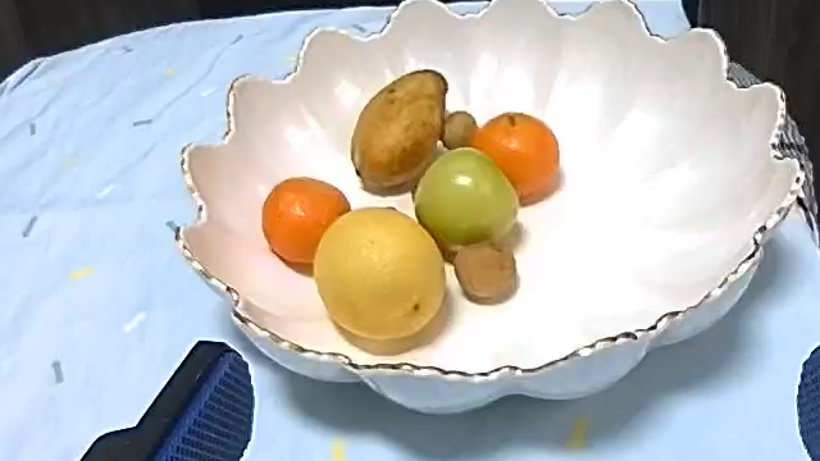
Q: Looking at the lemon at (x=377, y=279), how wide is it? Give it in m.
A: Approx. 0.060 meters.
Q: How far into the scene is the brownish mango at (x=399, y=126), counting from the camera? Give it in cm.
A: Approx. 40.9 centimeters.
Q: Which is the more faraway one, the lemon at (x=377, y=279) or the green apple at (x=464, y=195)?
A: The green apple.
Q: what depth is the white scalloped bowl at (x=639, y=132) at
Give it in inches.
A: Approx. 16.9 inches.
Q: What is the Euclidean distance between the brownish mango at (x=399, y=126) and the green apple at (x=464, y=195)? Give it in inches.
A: Approx. 2.9 inches.
